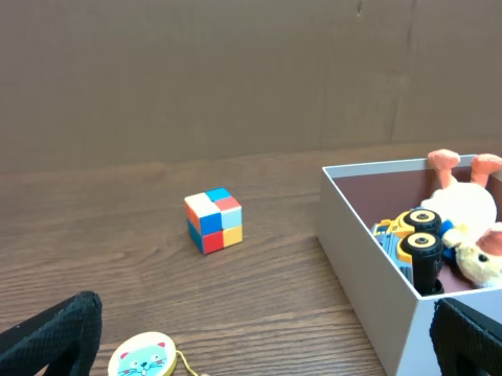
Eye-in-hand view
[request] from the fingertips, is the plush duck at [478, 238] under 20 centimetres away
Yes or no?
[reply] No
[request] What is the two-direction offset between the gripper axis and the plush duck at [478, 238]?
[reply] 20.7 centimetres right and 11.8 centimetres down
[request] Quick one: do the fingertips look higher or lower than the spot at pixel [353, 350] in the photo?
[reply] Higher
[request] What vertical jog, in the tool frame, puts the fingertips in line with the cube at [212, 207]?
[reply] 10.9 centimetres down
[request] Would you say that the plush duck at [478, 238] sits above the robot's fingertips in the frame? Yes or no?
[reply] Yes
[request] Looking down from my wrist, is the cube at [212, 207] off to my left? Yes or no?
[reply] Yes
